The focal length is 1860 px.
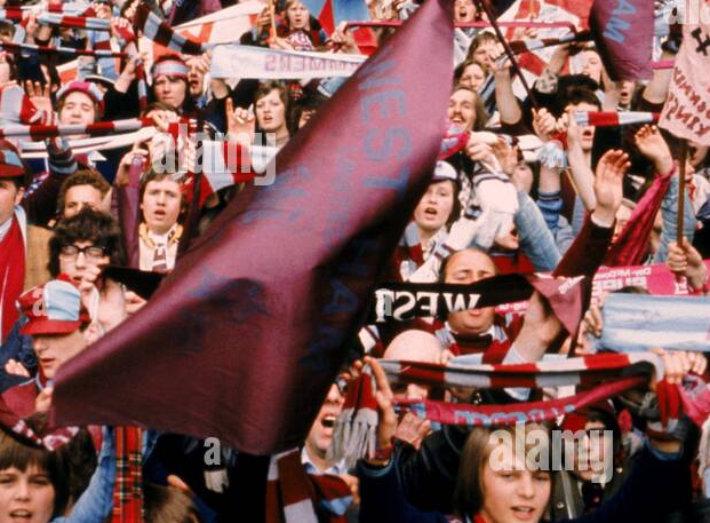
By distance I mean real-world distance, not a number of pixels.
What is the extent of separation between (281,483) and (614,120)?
2.77 metres

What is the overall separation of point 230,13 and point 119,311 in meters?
3.94

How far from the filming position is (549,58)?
7789mm

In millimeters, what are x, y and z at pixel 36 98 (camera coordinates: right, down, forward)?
(-1346, -685, 7775)

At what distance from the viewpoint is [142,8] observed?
9.23m

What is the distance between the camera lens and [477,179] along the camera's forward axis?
6085 millimetres

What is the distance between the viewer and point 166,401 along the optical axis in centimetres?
384

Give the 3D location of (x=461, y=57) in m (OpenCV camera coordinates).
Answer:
(0.43, -0.82, 7.55)

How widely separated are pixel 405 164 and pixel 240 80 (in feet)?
12.0

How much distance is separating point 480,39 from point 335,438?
12.1 ft

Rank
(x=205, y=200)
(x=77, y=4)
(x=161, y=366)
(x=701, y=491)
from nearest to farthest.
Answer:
(x=161, y=366) → (x=701, y=491) → (x=205, y=200) → (x=77, y=4)

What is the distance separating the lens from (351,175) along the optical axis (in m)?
3.95

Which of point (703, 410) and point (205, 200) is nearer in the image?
point (703, 410)

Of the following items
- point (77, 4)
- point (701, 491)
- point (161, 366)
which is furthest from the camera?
point (77, 4)

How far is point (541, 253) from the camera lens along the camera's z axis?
5.95 m

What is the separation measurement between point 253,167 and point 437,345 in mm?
1699

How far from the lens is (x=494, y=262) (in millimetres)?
5577

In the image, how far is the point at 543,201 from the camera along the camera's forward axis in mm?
6601

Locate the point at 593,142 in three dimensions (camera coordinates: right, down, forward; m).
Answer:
(0.86, -0.43, 6.81)

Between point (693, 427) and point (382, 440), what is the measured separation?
68 cm

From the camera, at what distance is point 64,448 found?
4.34m

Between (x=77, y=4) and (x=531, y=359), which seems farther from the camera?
(x=77, y=4)

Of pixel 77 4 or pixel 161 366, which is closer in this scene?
pixel 161 366
